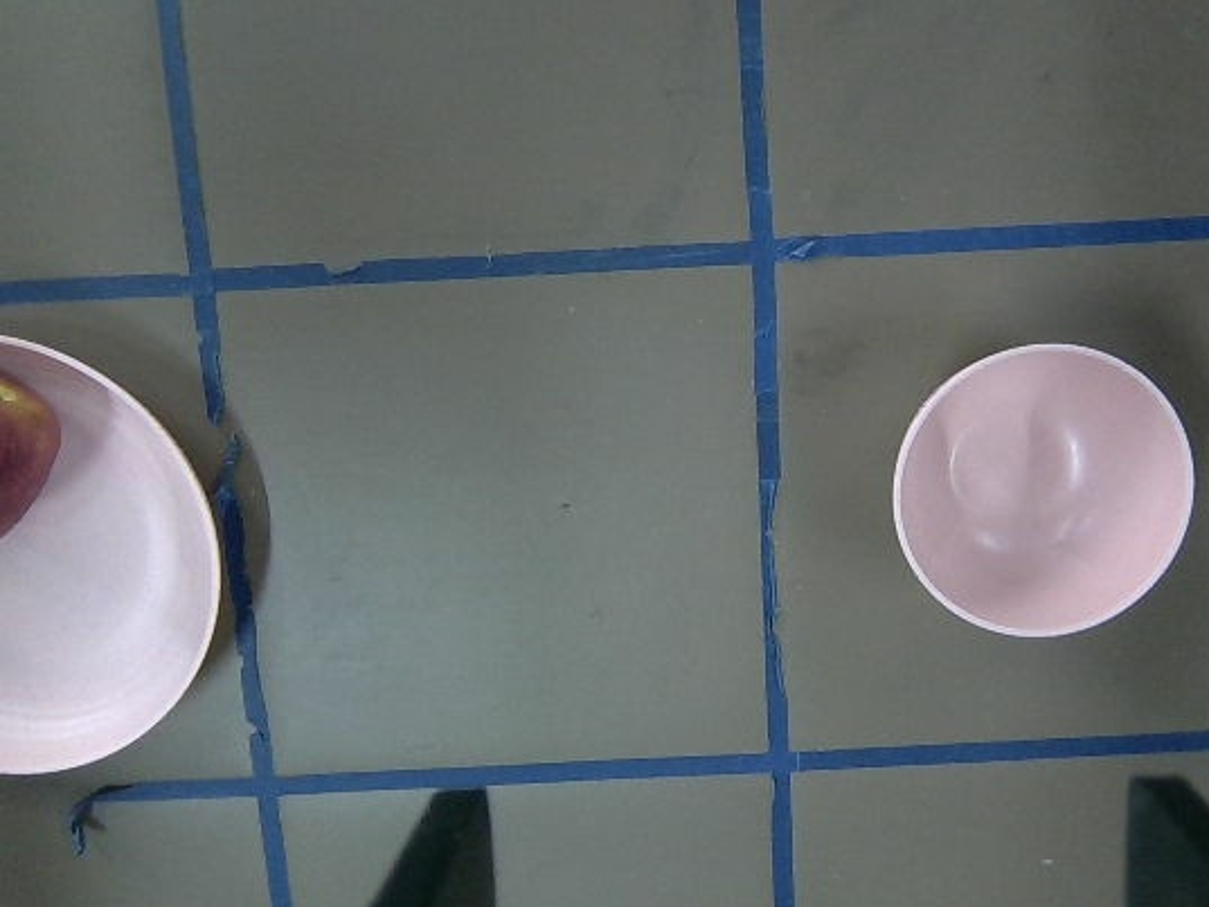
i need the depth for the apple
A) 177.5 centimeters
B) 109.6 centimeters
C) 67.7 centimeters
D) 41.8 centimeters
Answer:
D
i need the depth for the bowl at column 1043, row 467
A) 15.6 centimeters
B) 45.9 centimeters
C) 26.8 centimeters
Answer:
B
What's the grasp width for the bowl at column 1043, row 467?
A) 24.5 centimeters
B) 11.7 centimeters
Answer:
B
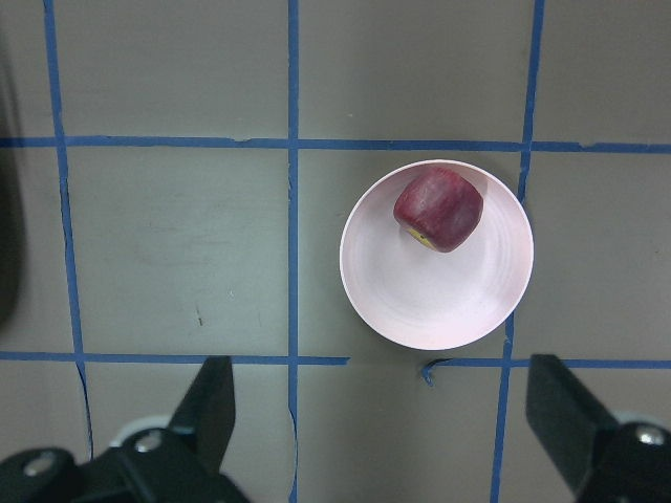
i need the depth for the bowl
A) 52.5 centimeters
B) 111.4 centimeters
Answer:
A
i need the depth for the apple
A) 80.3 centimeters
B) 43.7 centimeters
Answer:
B
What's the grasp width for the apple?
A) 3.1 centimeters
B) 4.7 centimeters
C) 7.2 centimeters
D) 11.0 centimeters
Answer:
C
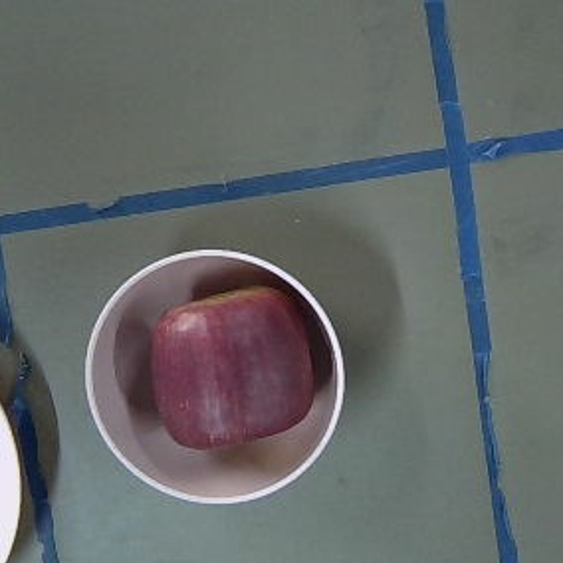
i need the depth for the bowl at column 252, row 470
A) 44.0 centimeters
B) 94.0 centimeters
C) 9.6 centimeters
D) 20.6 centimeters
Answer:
A
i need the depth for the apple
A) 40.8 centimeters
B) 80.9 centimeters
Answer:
A
